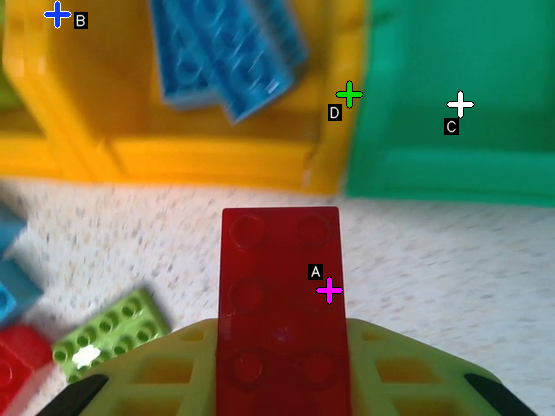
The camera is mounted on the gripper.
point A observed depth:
8 centimetres
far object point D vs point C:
Point C
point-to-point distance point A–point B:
14 centimetres
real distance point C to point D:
10 centimetres
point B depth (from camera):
13 centimetres
